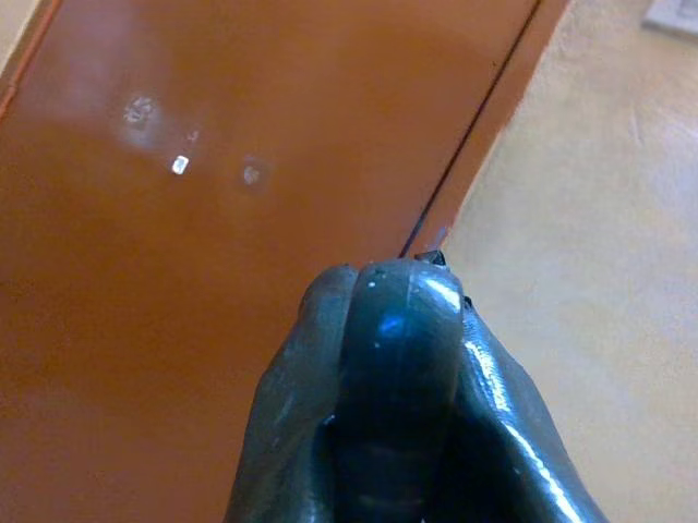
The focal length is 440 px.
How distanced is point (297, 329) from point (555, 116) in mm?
618

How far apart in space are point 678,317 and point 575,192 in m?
0.190

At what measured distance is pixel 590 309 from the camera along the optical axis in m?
0.542

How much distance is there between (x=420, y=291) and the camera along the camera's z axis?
5.7 centimetres

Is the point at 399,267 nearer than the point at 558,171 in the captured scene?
Yes

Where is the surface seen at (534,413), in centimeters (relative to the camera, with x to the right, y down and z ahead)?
(2.6, 2.2, 6.1)

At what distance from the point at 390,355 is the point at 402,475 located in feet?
0.054

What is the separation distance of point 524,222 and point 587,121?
0.524 ft

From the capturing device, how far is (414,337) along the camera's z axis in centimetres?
5.7

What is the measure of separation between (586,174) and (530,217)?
0.297 ft

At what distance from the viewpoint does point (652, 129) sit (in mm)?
562

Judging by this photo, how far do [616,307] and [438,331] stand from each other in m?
0.577

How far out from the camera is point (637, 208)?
1.810 feet

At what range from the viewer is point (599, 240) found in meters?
0.555

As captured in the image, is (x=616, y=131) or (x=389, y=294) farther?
(x=616, y=131)

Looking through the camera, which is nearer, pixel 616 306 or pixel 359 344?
pixel 359 344

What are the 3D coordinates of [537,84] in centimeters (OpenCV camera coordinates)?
(25.2, -23.2, 59.2)

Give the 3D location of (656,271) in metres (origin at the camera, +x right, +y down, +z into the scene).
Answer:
(0.373, 0.019, 0.537)

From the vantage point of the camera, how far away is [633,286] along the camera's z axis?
538 mm

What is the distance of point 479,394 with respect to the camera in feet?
0.199

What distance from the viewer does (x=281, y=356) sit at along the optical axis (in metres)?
0.070
